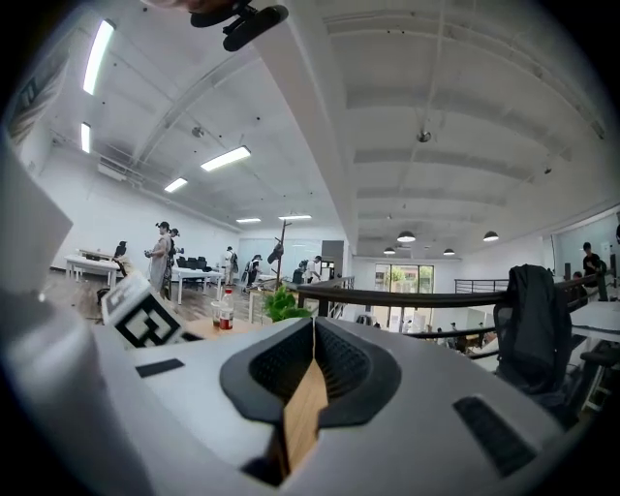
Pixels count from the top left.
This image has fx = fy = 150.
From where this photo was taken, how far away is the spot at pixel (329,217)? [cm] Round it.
approximately 667 cm
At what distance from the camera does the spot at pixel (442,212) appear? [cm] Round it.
approximately 454 cm
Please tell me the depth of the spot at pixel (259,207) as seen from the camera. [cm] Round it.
approximately 656 cm
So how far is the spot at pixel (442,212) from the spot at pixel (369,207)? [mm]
approximately 2985 mm
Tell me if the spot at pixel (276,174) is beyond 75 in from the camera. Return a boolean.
true
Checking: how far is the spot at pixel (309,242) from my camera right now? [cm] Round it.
approximately 666 cm
